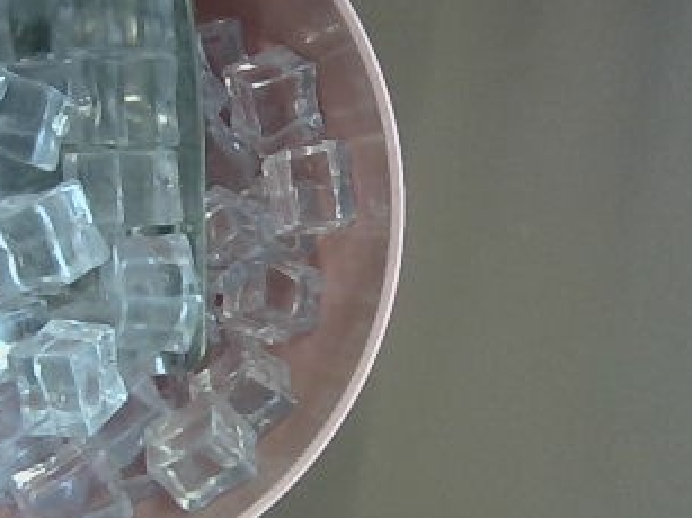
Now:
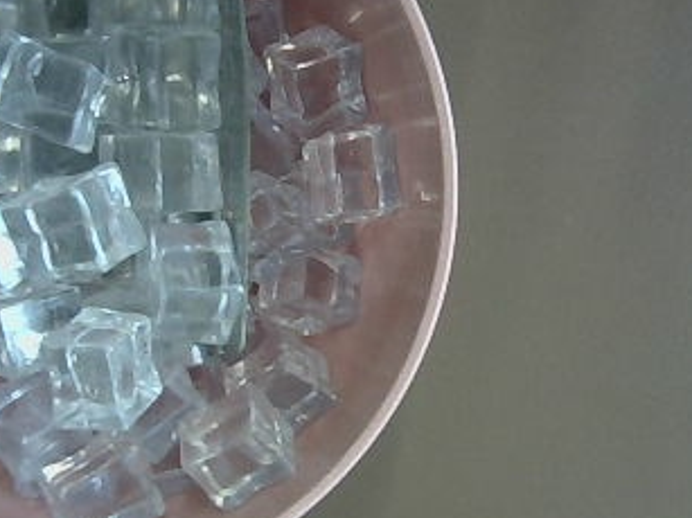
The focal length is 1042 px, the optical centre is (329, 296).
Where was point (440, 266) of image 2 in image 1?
[389, 274]
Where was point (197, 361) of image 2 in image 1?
[160, 369]
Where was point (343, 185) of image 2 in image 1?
[301, 198]
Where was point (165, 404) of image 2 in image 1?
[132, 411]
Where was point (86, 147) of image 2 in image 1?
[50, 165]
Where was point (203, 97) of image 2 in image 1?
[162, 117]
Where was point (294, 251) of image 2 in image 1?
[255, 262]
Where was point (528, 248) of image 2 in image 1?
[485, 256]
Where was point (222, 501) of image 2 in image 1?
[187, 503]
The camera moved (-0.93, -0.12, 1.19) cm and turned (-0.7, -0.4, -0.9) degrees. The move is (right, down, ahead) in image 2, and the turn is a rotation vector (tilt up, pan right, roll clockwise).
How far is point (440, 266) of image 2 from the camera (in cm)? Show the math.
Match in image 1: (389, 274)
Lens distortion: small
With the camera's turn undone = (389, 274) rotated by (0.7, 0.4, 0.9) degrees = (397, 262)
Parallax in x = 397 - 440 = -43 px
Pixels from centre = 397 - 329 = 68 px
Depth = (focal length * move right - pixels from centre * move ahead) / parallax = (1042 * (-0.93) - 68 * 1.19) / (-43) = (-969.06 - 80.92) / (-43) = -1049.98 / (-43) = 24.4 cm
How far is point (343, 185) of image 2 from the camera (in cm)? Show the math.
Match in image 1: (301, 198)
Lens distortion: small
With the camera's turn undone = (301, 198) rotated by (0.7, 0.4, 0.9) degrees = (310, 185)
Parallax in x = 310 - 343 = -33 px
Pixels from centre = 310 - 329 = -19 px
Depth = (focal length * move right - pixels from centre * move ahead) / parallax = (1042 * (-0.93) - (-19) * 1.19) / (-33) = (-969.06 - (-22.61)) / (-33) = -946.45 / (-33) = 28.7 cm
